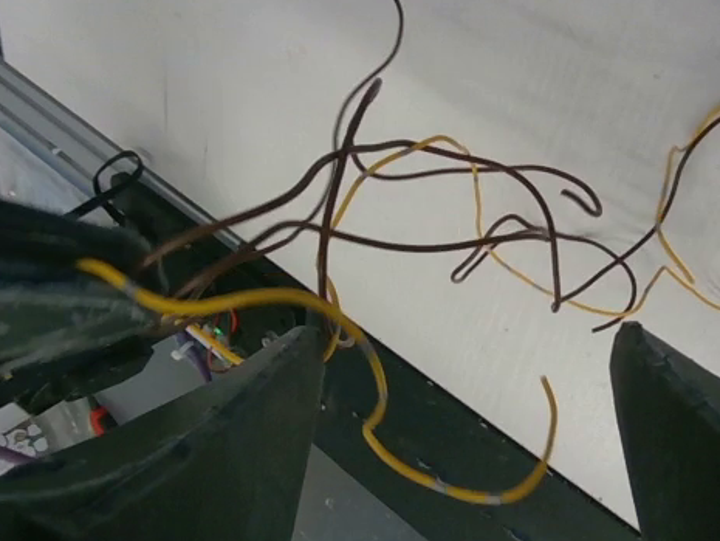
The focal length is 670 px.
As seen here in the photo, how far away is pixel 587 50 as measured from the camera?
24.3 cm

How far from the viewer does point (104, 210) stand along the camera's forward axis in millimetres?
556

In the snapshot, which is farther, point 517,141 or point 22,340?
point 517,141

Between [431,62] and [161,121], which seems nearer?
[431,62]

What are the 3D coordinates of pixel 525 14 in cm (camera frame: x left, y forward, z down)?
(-6.6, 25.5, -10.2)

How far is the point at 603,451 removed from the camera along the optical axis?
0.321 meters

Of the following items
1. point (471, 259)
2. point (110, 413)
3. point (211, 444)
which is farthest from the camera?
point (110, 413)

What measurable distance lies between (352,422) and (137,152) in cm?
24.7

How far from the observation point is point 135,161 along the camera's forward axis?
0.512 metres

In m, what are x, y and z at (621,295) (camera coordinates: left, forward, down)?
(-0.114, 0.277, 0.011)

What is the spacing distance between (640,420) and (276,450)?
6.5 cm

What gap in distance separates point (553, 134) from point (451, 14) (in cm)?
6.7

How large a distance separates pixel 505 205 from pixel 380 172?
0.076m

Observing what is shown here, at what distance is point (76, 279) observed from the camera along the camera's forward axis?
0.397 ft

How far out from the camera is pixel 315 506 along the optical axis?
0.549 metres

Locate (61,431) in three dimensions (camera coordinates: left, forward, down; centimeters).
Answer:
(32.0, 79.0, 17.5)

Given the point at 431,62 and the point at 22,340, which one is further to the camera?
the point at 431,62

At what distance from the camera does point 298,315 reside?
45.2cm

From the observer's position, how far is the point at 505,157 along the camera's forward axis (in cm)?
28.8

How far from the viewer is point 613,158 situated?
253 mm

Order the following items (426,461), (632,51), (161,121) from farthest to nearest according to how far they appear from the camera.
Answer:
(161,121), (426,461), (632,51)

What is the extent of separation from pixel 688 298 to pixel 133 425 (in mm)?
230

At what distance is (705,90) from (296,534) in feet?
1.650
